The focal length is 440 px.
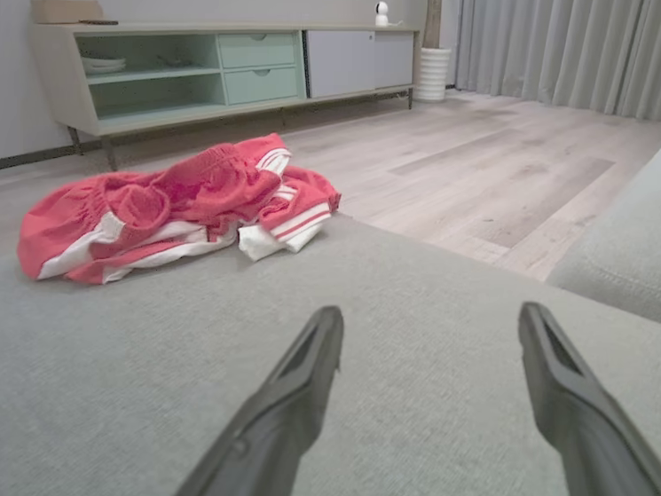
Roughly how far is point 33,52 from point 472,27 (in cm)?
308.3

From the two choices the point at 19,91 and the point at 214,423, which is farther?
the point at 19,91

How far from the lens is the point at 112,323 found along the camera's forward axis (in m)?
0.345

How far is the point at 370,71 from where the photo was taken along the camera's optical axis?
104.98 inches

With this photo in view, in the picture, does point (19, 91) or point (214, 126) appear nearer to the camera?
point (19, 91)

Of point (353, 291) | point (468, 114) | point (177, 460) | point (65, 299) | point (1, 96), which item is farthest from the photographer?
point (468, 114)

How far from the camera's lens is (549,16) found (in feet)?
10.421

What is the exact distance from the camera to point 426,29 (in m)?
3.240

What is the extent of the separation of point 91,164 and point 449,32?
114.15 inches

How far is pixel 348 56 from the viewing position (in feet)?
8.241

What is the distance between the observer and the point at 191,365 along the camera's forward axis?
29.2 cm

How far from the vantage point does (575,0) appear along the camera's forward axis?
3011 millimetres

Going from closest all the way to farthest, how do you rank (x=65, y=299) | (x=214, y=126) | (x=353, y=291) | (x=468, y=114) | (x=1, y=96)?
(x=353, y=291) < (x=65, y=299) < (x=1, y=96) < (x=214, y=126) < (x=468, y=114)

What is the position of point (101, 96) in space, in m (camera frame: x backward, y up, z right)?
(-1.965, 0.589, -0.878)

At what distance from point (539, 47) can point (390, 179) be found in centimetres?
246.4

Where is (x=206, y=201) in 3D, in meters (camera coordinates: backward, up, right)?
(-0.428, 0.040, -0.108)

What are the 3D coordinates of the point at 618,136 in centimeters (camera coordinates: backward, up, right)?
(-239.6, 69.3, 172.2)

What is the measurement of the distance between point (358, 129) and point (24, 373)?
2.358m

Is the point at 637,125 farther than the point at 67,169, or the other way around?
the point at 637,125

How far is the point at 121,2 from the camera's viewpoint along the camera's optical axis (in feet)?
6.763

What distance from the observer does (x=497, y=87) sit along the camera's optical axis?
3660mm

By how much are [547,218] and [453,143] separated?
101.5cm

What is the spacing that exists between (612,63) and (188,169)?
3566 millimetres
